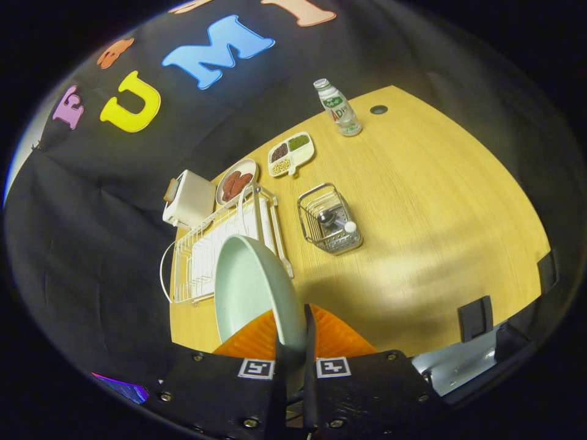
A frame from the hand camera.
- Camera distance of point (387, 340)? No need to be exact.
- Its depth is about 22 cm.
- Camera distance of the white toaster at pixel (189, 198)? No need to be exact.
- Its depth is about 61 cm.
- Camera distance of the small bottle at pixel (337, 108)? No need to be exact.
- Its depth is about 40 cm.
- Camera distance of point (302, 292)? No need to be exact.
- Its depth is about 36 cm.
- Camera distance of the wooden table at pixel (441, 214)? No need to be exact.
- Its depth is about 27 cm.
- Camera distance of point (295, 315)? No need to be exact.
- Its depth is about 10 cm.
